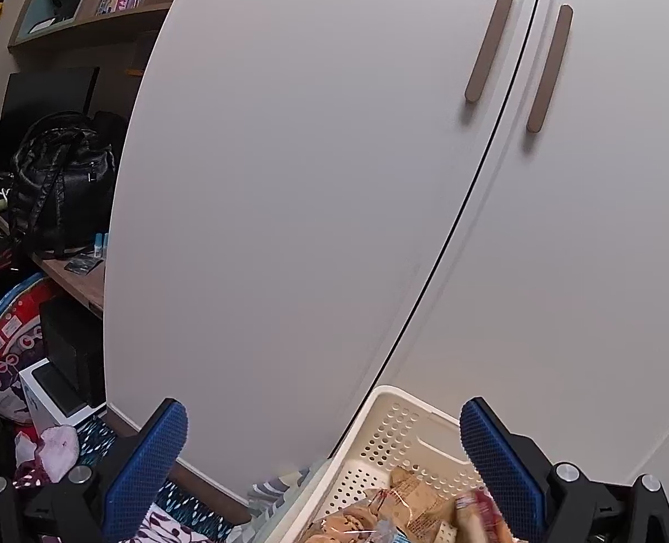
Distance of pixel <176, 326> from camera < 0.8 metres? (Y/N)
Y.
Where in the image do you see a black bag, and how far from the camera (in meters)?
<58, 182>, 0.57 metres
What's the range from the camera to pixel <376, 199>? Round it. Reply in plain English.
The depth is 0.34 metres.
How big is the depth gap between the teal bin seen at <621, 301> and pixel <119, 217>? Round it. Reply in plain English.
There isn't a teal bin in this view.
